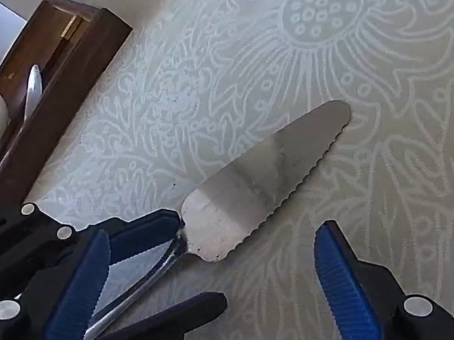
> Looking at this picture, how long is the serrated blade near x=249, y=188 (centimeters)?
It measures roughly 8.5 centimetres.
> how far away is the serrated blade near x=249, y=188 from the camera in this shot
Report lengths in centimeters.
It's about 15.6 centimetres away.
